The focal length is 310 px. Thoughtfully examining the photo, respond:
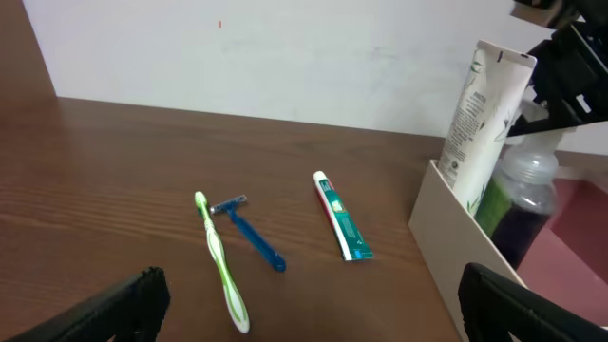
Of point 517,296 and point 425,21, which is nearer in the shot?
point 517,296

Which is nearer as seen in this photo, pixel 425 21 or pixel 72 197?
pixel 72 197

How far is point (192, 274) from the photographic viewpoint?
291 millimetres

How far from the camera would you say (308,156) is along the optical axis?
0.503 meters

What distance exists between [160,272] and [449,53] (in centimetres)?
57.6

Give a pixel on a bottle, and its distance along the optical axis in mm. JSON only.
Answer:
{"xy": [522, 189], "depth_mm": 268}

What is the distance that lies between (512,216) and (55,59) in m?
0.789

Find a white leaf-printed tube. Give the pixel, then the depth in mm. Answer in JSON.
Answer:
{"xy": [484, 104], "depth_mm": 257}

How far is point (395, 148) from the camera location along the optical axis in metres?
0.552

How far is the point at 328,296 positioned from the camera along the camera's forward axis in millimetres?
281

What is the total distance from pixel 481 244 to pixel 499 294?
6.97 inches

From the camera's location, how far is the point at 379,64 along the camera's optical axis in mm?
549

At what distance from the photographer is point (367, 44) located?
53.3 cm

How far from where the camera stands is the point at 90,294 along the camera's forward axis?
0.864ft

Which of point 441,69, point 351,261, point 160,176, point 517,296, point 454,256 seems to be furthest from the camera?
point 441,69

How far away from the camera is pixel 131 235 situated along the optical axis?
326mm

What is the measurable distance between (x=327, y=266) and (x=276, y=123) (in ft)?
1.179

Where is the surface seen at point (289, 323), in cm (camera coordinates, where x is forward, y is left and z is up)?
(25.6, 1.4, -12.7)

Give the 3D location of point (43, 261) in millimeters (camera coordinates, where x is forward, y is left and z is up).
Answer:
(289, 249, -85)
